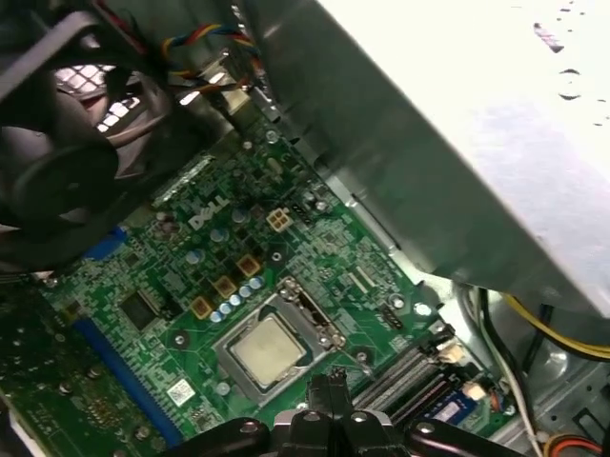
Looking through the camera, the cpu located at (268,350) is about 21.3 cm away.
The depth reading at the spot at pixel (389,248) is 22.3 cm.
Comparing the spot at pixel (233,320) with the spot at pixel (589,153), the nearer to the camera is the spot at pixel (589,153).
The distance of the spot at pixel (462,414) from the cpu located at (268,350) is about 10.6 cm.
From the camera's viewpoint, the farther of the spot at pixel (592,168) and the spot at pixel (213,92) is the spot at pixel (213,92).
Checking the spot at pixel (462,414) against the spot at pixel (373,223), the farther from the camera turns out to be the spot at pixel (373,223).
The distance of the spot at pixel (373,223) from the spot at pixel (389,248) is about 1.8 cm.
